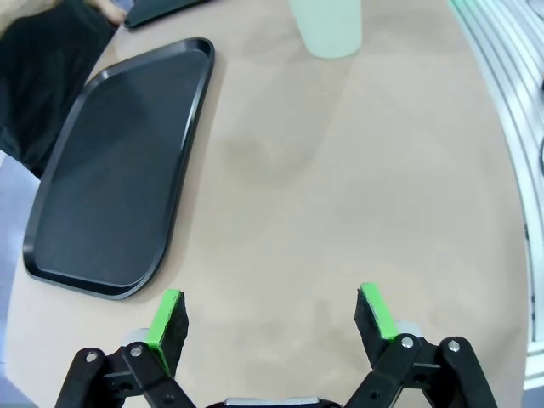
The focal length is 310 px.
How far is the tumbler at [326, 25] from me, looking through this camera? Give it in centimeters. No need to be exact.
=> Approximately 26 cm
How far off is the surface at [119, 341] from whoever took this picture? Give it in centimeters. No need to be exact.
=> Approximately 25 cm
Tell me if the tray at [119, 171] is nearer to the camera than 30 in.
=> Yes
